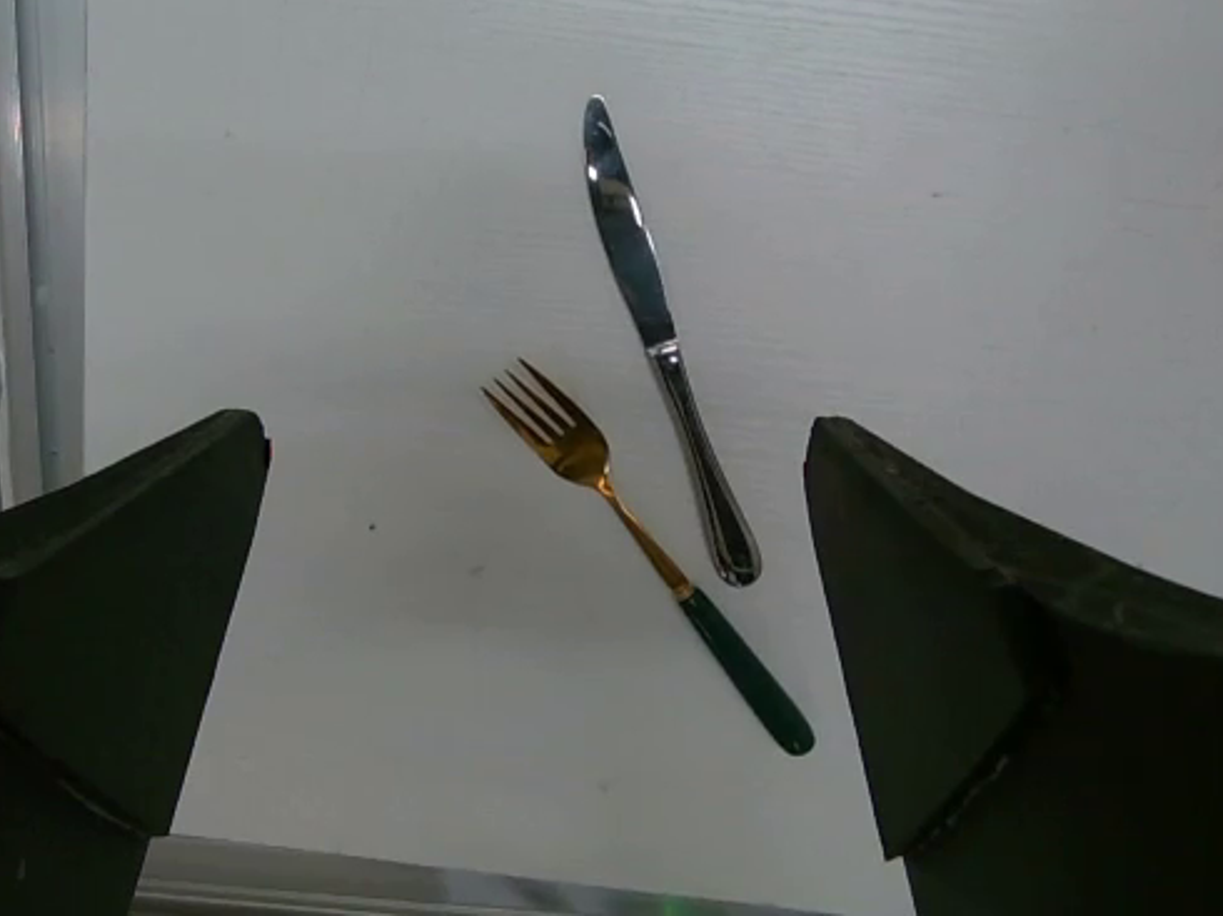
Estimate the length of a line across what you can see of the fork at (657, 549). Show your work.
Physical size ≈ 18.4 cm
Opposite edges: (507, 372), (812, 732)
Apparent size = √((812 - 507)² + (732 - 372)²) = 472 px
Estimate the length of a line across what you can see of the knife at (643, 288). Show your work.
Physical size ≈ 18.3 cm
Opposite edges: (584, 117), (745, 584)
Apparent size = √((745 - 584)² + (584 - 117)²) = 494 px
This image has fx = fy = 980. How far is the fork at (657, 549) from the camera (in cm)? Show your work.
Distance from the camera = focal length · physical size / apparent size = 980 · 18.4 / 472 = 38.2 cm
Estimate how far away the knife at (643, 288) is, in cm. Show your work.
Distance from the camera = focal length · physical size / apparent size = 980 · 18.3 / 494 = 36.3 cm
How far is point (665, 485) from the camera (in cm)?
36.6
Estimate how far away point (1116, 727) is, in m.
0.07
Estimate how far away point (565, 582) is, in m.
0.38
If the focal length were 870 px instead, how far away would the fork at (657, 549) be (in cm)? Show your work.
Distance from the camera = focal length · physical size / apparent size = 870 · 18.4 / 472 = 33.9 cm
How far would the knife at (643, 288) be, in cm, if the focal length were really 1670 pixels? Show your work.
Distance from the camera = focal length · physical size / apparent size = 1670 · 18.3 / 494 = 61.9 cm
